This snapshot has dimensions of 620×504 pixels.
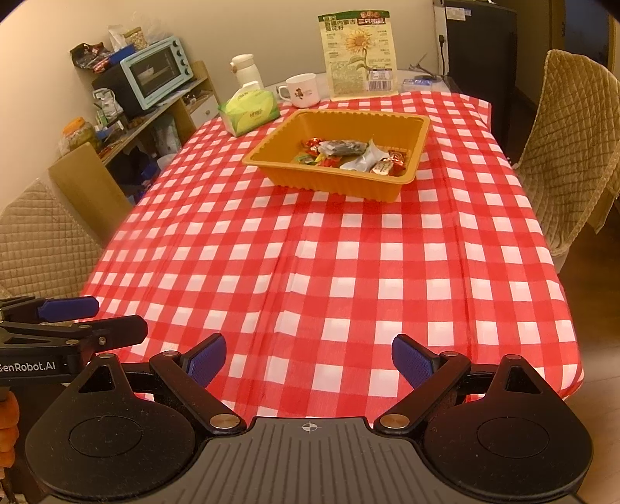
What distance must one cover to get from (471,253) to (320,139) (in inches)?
14.15

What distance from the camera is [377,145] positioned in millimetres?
508

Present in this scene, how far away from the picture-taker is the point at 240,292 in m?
0.369

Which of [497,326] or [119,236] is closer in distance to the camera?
[497,326]

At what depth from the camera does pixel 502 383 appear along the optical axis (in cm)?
6.4

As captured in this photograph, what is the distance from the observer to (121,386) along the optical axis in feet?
0.202

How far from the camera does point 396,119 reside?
458mm

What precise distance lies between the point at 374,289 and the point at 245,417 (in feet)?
0.655

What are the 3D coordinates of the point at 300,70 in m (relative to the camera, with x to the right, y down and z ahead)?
(-0.050, -1.018, 1.242)

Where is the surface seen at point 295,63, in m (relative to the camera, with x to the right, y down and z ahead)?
(-0.071, -1.045, 1.209)

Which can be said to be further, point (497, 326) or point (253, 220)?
point (253, 220)

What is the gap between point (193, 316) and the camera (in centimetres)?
36.1

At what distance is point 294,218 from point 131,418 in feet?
1.283

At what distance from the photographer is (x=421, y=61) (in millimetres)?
1050

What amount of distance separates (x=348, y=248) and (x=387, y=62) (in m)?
0.589

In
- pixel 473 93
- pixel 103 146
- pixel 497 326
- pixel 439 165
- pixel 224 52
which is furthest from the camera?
pixel 224 52

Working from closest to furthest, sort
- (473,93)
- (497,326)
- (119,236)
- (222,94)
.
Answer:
1. (497,326)
2. (119,236)
3. (473,93)
4. (222,94)

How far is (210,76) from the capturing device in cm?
131.3

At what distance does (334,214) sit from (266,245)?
10.9 cm

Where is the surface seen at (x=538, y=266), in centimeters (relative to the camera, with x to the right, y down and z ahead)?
(29.5, -0.2, 28.9)

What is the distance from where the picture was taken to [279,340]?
1.010ft

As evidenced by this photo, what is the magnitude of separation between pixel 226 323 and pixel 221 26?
1.532 metres
